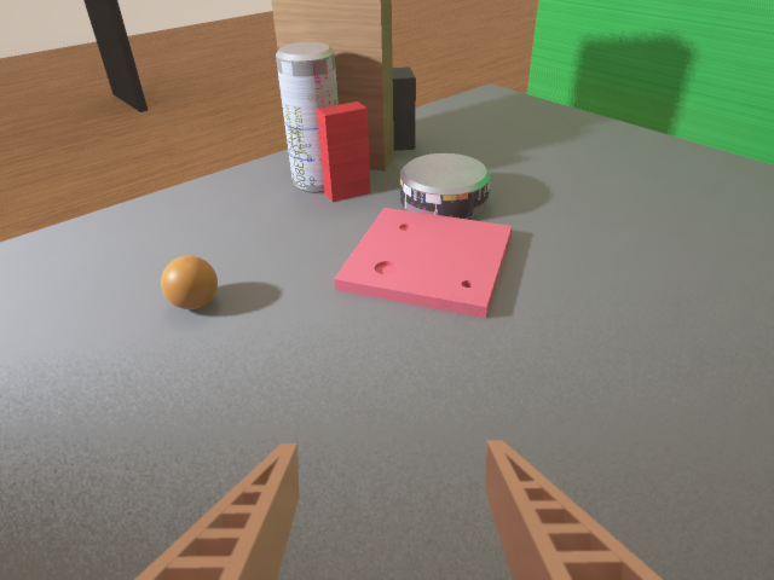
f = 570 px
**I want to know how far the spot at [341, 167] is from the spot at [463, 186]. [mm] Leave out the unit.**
121

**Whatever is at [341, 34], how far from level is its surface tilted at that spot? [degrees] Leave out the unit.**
90

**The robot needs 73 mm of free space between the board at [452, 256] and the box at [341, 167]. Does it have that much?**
No

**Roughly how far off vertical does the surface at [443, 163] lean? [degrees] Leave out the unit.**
90

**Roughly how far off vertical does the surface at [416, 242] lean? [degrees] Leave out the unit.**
90

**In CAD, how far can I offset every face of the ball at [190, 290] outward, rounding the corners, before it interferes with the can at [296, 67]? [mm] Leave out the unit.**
169

